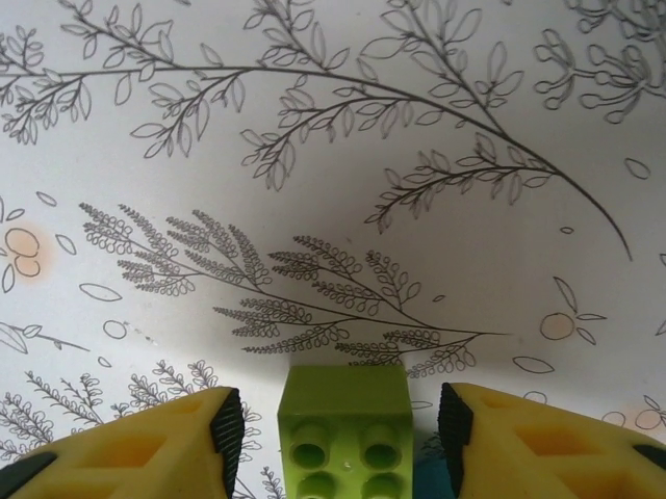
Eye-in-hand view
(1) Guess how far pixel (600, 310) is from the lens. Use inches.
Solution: Depth: 4.0 inches.
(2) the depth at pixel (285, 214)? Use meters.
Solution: The camera is 0.099 meters from pixel (285, 214).
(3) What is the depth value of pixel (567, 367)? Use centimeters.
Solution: 10.7 centimeters, roughly.
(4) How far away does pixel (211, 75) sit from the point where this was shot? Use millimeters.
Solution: Maybe 90 millimeters.
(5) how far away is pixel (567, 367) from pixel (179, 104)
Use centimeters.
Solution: roughly 11.8 centimeters
